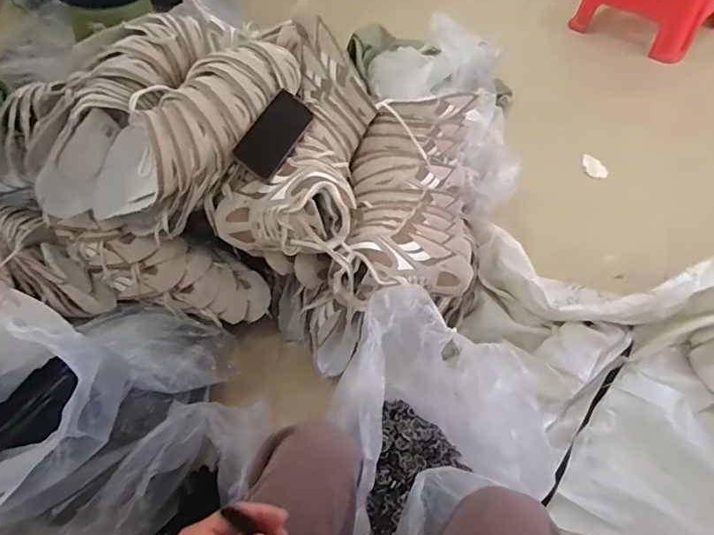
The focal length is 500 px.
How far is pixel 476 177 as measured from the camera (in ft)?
3.877

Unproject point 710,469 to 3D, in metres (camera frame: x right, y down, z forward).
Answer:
(0.621, 0.356, 0.896)

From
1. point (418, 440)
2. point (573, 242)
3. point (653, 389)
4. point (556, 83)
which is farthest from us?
point (556, 83)

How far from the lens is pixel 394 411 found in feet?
2.471

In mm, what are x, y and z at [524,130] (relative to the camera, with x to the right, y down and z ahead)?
(508, -414, 1567)

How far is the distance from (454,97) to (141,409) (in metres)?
0.820

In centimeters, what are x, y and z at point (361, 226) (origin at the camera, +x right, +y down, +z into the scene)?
(0.7, -6.6, 82.3)

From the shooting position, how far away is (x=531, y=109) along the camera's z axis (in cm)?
165.9

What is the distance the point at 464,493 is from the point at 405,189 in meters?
0.519

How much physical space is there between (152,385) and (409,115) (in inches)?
26.67

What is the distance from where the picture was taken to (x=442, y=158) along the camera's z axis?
3.361 ft

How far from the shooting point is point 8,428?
2.476 ft

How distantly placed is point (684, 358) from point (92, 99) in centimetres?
123.6

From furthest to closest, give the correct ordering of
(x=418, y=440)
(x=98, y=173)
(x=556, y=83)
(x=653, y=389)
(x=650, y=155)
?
(x=556, y=83) > (x=650, y=155) > (x=653, y=389) > (x=98, y=173) > (x=418, y=440)

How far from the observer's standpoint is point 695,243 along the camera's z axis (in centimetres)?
128.7

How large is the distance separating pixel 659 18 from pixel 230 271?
1.723m

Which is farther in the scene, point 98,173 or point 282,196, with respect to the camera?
point 98,173

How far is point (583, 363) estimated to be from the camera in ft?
3.243

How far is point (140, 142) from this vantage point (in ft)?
2.859

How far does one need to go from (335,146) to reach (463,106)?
31.2 centimetres

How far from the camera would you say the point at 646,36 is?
1974 millimetres

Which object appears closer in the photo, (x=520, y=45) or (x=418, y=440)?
(x=418, y=440)
